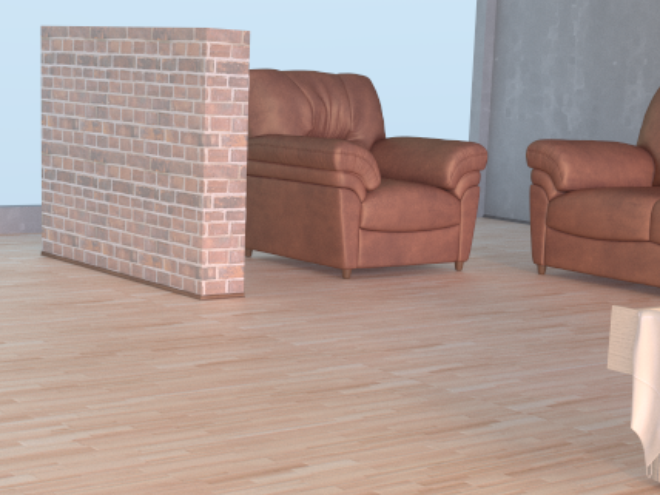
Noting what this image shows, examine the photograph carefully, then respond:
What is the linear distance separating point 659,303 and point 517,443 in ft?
8.68

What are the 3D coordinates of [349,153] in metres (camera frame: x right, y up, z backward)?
(0.09, 0.41, -6.12)

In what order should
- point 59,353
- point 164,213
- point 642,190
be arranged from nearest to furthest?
1. point 59,353
2. point 164,213
3. point 642,190

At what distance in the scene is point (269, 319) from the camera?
5117 mm

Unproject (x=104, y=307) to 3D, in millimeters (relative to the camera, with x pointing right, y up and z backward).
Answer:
(-850, -231, -5243)

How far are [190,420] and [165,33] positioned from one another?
2422 mm

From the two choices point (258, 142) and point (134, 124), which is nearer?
point (134, 124)

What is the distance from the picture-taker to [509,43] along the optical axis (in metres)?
9.20

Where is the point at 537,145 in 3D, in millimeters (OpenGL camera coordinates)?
(1003, 491, -6613)

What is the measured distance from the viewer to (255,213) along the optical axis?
6.68m

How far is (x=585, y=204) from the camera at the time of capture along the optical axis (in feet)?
20.9

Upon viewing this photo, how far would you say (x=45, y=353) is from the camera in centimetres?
436

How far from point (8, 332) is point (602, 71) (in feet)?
16.3

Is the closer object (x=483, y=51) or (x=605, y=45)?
(x=605, y=45)

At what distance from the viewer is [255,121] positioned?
6.67 metres

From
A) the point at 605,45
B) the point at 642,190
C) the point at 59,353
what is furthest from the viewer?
the point at 605,45

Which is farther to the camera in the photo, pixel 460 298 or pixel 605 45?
pixel 605 45

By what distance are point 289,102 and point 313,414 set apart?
3222mm

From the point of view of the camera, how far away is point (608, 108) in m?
8.52

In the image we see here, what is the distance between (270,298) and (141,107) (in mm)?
968

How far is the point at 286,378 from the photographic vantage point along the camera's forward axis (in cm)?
413

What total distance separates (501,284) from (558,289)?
0.87 ft

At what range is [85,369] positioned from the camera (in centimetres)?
416
